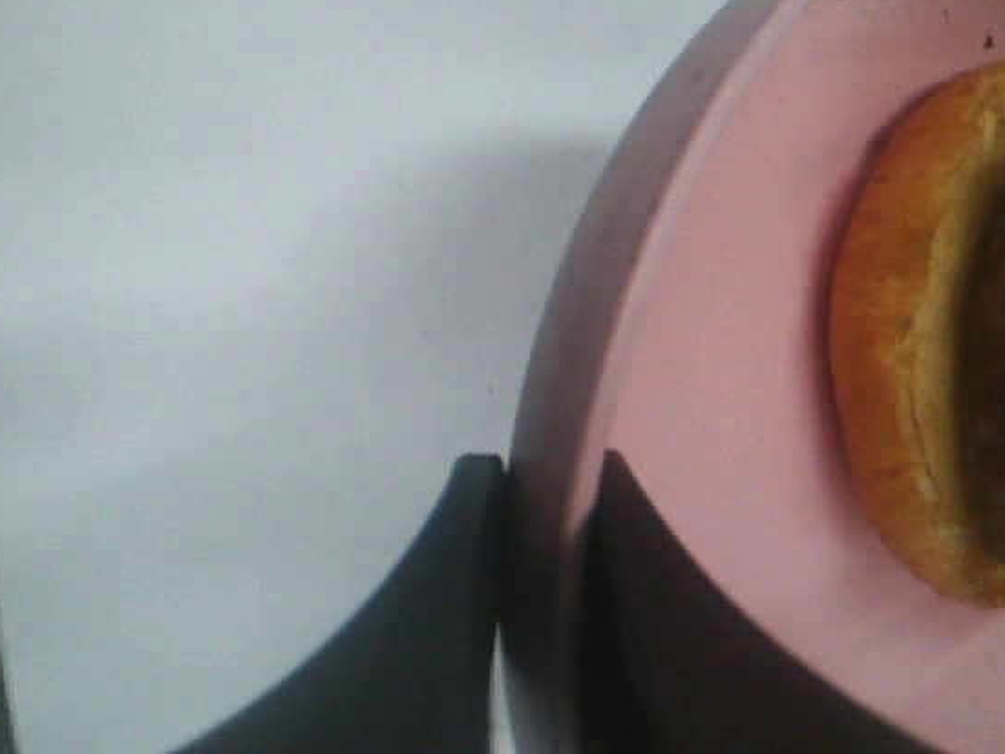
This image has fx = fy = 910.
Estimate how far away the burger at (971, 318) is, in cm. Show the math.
Real size ≈ 8.8 cm
Edge pixels: (971, 70), (971, 605)
Apparent size = 605 - 70 = 535 px
Depth = focal length · real size / apparent size = 910 · 8.8 / 535 = 15.0 cm
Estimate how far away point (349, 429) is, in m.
0.28
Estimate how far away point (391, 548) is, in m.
0.29
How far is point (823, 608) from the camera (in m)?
0.16
